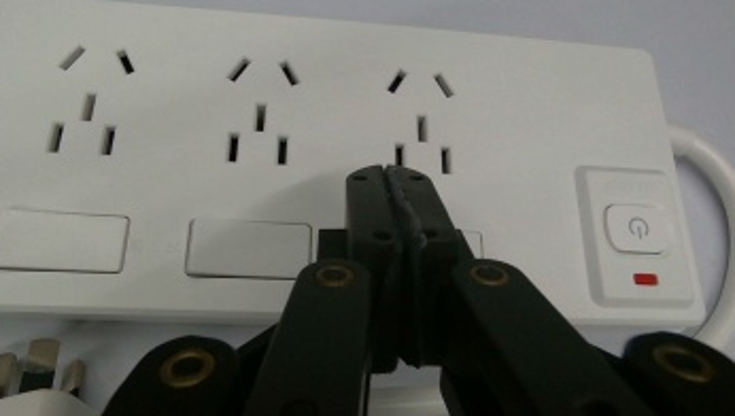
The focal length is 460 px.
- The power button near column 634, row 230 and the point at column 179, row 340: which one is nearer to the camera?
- Looks like the point at column 179, row 340.
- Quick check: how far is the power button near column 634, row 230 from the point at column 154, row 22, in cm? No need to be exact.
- Close to 14 cm.
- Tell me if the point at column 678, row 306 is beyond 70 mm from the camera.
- yes
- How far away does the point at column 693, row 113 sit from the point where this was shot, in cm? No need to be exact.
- Depth: 17 cm.
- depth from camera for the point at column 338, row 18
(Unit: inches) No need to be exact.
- It's roughly 6 in from the lens.
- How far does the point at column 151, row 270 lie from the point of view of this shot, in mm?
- Roughly 107 mm.
